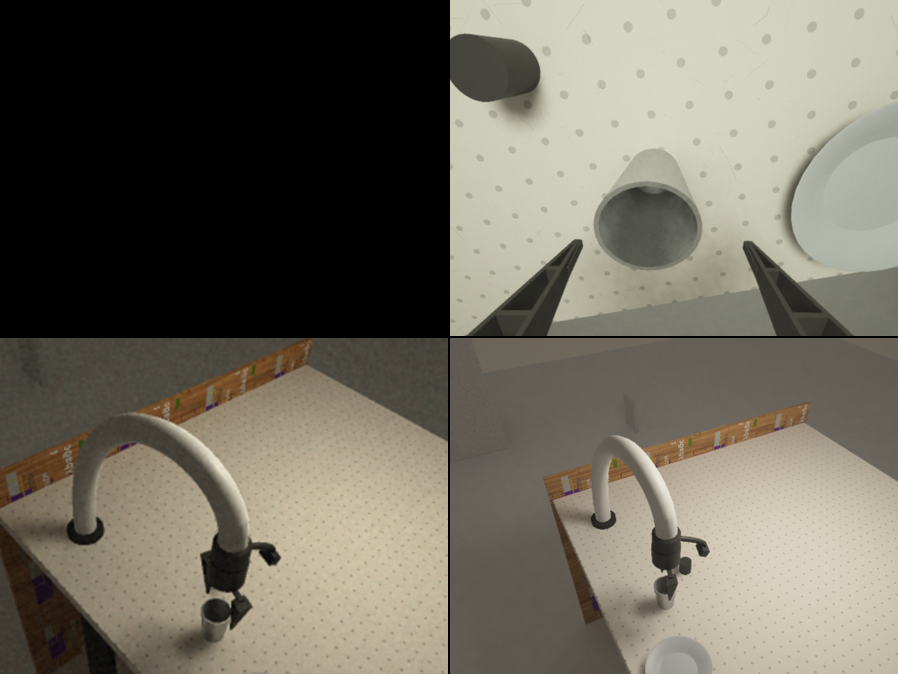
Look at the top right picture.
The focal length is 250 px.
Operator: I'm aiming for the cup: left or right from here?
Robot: left
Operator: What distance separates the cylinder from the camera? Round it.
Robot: 0.15 meters
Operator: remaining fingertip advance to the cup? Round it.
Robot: 0.06 meters
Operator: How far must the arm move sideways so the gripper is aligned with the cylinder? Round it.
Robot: left 0.10 meters
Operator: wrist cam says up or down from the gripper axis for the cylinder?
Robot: up
